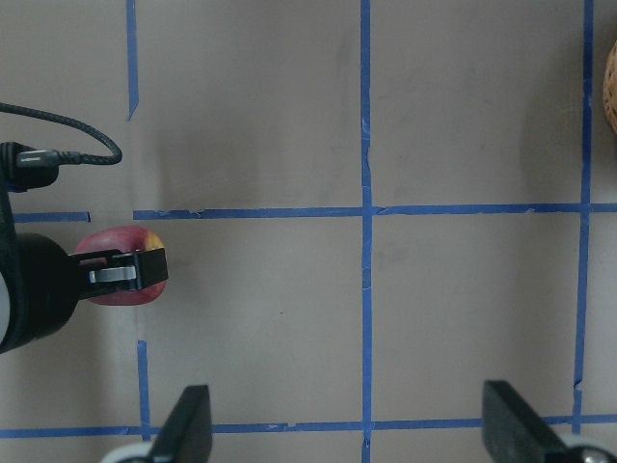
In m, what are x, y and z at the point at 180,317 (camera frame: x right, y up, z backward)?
(-0.140, -0.093, -0.485)

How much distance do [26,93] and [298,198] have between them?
30.3cm

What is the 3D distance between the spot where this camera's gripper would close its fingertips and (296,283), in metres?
0.32

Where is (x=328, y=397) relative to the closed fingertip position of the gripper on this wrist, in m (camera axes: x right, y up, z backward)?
(0.008, -0.126, -0.334)

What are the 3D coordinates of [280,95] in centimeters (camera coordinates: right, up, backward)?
(-3.2, 14.2, -46.7)

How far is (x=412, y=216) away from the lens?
1.572 feet

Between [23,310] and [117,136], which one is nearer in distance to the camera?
[23,310]

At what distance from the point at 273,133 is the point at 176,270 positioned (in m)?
0.18

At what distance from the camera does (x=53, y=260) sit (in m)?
0.30

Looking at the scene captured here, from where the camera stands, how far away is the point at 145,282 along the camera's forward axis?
1.145ft

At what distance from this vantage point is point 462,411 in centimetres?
49.7

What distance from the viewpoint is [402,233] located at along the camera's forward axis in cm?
48.1

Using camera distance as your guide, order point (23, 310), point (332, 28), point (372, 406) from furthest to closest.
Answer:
point (372, 406) > point (332, 28) > point (23, 310)

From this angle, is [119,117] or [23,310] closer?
[23,310]

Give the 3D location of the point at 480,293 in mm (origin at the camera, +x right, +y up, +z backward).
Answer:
(184, -67, -487)

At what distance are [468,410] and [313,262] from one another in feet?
0.78

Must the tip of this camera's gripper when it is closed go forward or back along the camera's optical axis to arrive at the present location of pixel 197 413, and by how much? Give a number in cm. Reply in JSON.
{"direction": "back", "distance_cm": 3.0}

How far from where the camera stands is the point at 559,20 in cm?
46.5

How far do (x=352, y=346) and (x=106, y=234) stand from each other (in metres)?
0.27

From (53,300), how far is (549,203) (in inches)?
18.50

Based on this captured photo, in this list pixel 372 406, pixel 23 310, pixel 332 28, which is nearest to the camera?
pixel 23 310

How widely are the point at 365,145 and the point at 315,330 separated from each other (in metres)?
0.21

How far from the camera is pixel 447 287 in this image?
486mm

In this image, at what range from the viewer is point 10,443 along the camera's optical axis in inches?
19.47

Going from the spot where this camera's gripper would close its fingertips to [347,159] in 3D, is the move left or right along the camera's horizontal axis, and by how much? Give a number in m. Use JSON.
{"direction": "right", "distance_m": 0.027}

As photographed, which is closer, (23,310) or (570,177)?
(23,310)

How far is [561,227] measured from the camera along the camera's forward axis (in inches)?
18.98
